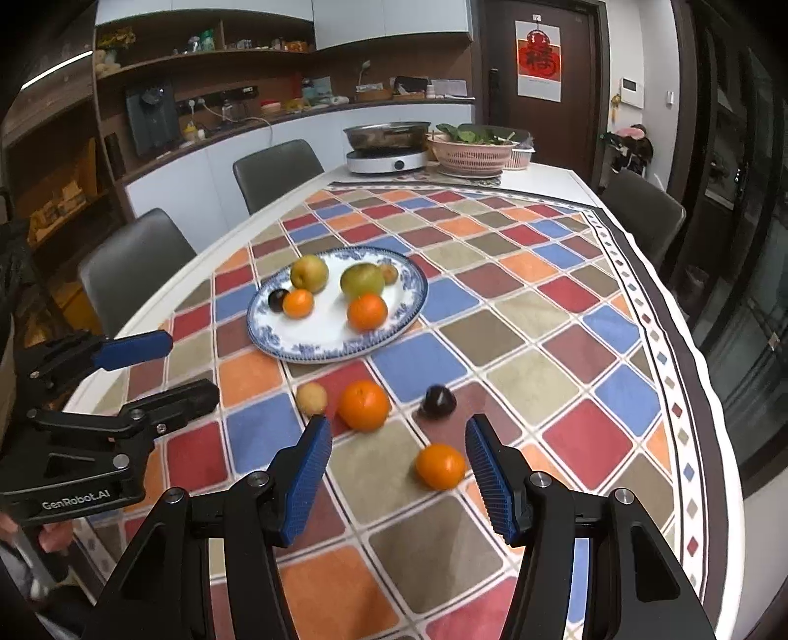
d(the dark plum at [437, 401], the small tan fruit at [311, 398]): 9.9 centimeters.
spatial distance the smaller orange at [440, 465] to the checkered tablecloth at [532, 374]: 13.2 centimeters.
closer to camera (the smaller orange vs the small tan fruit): The smaller orange.
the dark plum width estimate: 2.5 centimeters.
